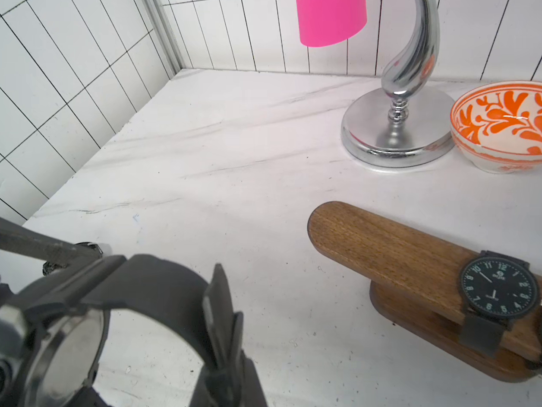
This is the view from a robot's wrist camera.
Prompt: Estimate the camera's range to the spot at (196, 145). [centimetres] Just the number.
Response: 48.1

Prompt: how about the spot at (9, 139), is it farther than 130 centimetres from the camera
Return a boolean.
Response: false

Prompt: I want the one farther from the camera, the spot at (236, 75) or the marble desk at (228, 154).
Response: spot at (236, 75)

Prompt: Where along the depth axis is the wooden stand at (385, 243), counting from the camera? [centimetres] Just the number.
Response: 24.9

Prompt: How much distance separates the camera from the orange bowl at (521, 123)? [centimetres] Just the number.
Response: 36.1

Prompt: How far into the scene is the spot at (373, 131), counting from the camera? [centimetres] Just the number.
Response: 37.9

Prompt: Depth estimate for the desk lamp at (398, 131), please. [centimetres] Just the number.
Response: 36.8

